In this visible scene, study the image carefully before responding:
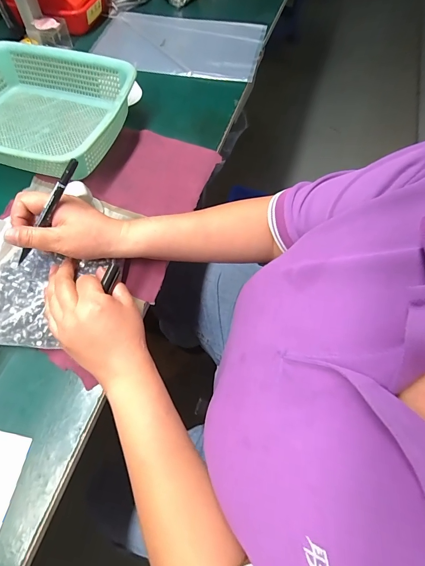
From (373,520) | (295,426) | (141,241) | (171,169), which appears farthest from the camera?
(171,169)

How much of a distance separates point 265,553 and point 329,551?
0.051 meters

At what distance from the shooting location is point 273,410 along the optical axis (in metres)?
0.251

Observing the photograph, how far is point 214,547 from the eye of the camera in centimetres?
27.2

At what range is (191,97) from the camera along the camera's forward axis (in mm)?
544

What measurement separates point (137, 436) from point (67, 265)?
177 millimetres

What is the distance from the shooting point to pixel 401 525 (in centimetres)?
17.5

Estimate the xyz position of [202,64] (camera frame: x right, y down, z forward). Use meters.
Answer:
(-0.020, -0.423, 0.556)

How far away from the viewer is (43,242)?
298 mm

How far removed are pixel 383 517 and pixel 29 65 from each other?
0.690 m

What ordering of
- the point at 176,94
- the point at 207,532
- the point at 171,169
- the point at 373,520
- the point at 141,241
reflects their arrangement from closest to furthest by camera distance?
the point at 373,520, the point at 207,532, the point at 141,241, the point at 171,169, the point at 176,94

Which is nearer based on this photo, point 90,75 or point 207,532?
point 207,532

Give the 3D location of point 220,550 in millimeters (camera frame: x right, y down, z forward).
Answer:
(2, 195, 272)

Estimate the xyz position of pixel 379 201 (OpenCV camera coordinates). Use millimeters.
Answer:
(123, -65, 249)

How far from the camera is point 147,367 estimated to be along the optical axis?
0.311m

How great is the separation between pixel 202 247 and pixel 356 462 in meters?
0.235

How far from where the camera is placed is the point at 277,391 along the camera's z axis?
0.254 m

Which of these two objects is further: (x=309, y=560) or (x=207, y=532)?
(x=207, y=532)

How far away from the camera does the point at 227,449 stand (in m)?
0.269

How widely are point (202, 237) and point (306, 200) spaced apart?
0.117 meters

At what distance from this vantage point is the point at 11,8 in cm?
52.6

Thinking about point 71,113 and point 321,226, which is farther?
point 71,113

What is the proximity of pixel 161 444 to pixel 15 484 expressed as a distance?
5.67 inches
